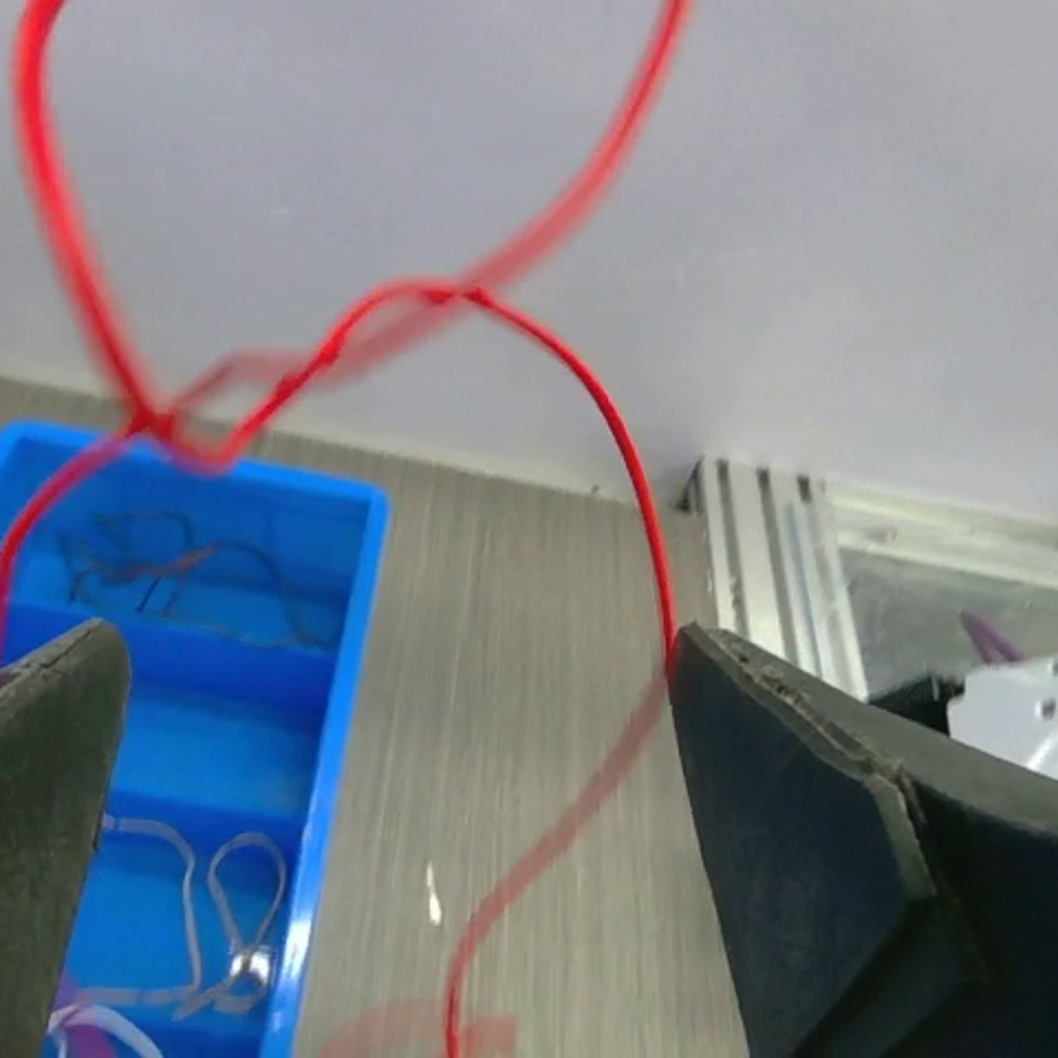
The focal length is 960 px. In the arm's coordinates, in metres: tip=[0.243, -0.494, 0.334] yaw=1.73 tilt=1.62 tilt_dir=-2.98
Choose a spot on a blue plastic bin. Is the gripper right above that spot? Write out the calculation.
Blue plastic bin: at (201, 717)
Going straight down, the gripper lands: below the picture
Offset right in the picture ~ -0.073 m
Offset up in the picture ~ 0.171 m
Picture right, in the arm's axes = (cos(yaw), sin(yaw)) = (cos(1.73), sin(1.73)) = (-0.159, 0.987)
Picture up, in the arm's axes = (-sin(yaw), cos(yaw)) = (-0.987, -0.159)
Move = offset right * picture right + offset up * picture up = -0.073 * (-0.159, 0.987) + 0.171 * (-0.987, -0.159) = (-0.157, -0.099) m
New position = tip + move = (0.243, -0.494) + (-0.157, -0.099) = (0.086, -0.593) m
Distance to move = sqrt((-0.157)**2 + (-0.099)**2) = 0.186 m
Lined up (within 0.02 m)? 0.186 >= 0.02, so no
